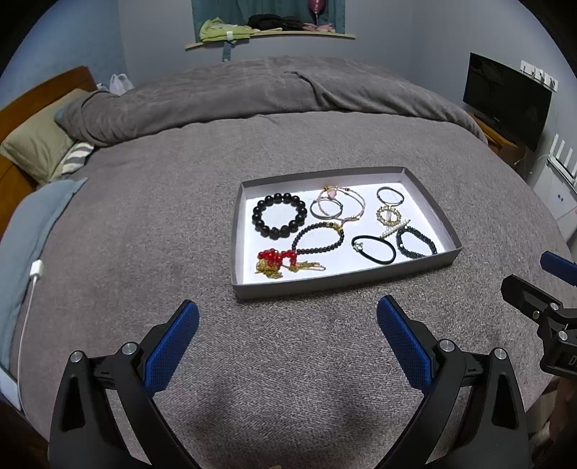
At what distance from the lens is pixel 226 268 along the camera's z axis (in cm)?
28.1

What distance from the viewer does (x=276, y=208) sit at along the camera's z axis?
0.35m

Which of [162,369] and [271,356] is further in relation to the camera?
[271,356]

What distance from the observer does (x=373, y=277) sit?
23.8cm

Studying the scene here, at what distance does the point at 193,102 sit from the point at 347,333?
0.79 metres

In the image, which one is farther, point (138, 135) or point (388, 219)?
point (138, 135)

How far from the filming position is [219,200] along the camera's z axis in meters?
0.37

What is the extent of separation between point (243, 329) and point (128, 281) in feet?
0.65

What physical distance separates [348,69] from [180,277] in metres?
1.16

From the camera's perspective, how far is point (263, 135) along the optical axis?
529mm

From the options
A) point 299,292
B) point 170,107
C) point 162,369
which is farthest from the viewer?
point 170,107

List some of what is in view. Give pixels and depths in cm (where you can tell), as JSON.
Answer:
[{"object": "rumpled grey duvet", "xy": [289, 94], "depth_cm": 61.4}, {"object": "shallow grey tray", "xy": [325, 280], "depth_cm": 22.7}, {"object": "white charger cable", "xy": [34, 278]}, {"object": "dark TV", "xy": [505, 101]}, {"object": "thin dark bead bracelet", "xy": [318, 238]}, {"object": "pearl clip", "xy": [395, 228], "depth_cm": 29.6}]

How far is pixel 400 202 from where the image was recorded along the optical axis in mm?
333

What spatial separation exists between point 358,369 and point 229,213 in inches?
11.30

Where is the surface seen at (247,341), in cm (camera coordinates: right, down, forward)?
(-4.4, 10.8, 21.4)

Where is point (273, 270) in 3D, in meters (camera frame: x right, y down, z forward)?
(-0.018, 0.038, 0.269)

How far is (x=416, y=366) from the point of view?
0.209ft

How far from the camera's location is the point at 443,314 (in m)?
0.21
